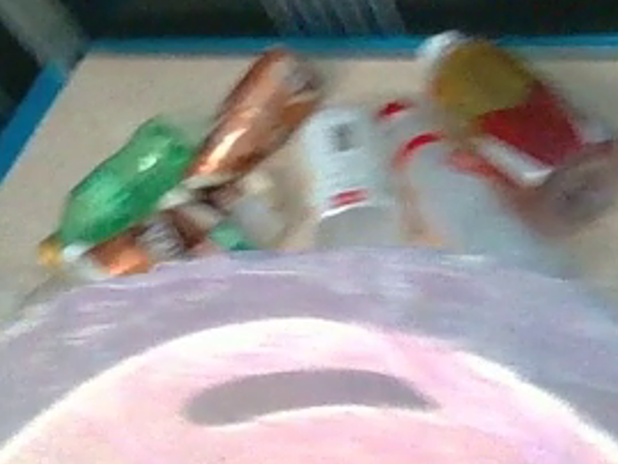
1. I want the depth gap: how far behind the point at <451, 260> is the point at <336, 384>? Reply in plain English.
I'd say 6.6 cm.
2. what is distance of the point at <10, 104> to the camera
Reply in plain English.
99.1 cm.
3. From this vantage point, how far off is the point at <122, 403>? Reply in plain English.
The depth is 30.4 cm.
